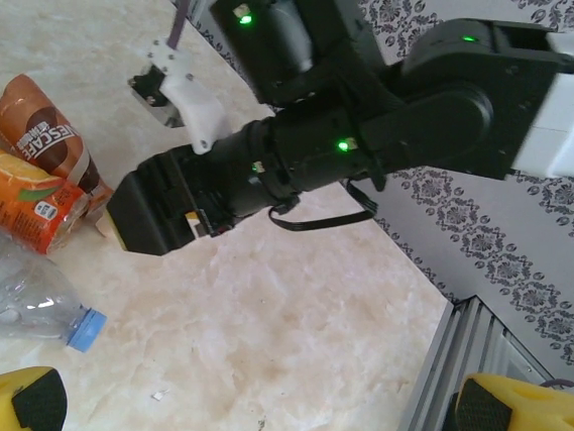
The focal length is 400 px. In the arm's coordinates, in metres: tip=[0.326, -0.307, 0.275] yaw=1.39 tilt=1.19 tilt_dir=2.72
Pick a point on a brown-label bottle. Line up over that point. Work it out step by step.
Brown-label bottle: pixel (37, 126)
Going straight down, the gripper lands: below the image
Gap right in the image ≈ -0.111 m
Gap up in the image ≈ 0.258 m
Image right, in the arm's axes = (cos(yaw), sin(yaw)) = (cos(1.39), sin(1.39)) = (0.180, 0.984)
Image up, in the arm's axes = (-sin(yaw), cos(yaw)) = (-0.984, 0.180)
Move = gap right × image right + gap up × image up = -0.111 × (0.180, 0.984) + 0.258 × (-0.984, 0.180) = (-0.274, -0.063) m
Goal = tip + move = (0.326, -0.307) + (-0.274, -0.063) = (0.052, -0.370) m
Distance to move = √((-0.274)² + (-0.063)²) = 0.281 m
Lined up before moving (within 0.02 m)? 0.281 ≥ 0.02, so no
